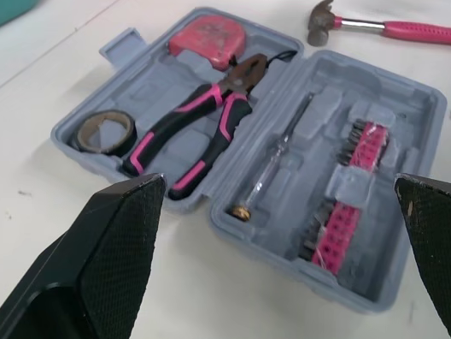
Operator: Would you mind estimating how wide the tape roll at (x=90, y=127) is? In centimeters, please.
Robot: 4.4 centimeters.
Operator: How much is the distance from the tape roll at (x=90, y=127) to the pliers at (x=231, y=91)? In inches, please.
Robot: 4.4 inches.
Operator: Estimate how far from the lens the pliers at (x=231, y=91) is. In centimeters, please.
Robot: 27.6 centimeters.
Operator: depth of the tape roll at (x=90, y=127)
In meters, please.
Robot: 0.251 meters.
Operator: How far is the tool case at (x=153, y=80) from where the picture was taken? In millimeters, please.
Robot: 285 millimeters.
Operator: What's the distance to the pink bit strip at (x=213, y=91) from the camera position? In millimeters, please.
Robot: 268 millimeters.
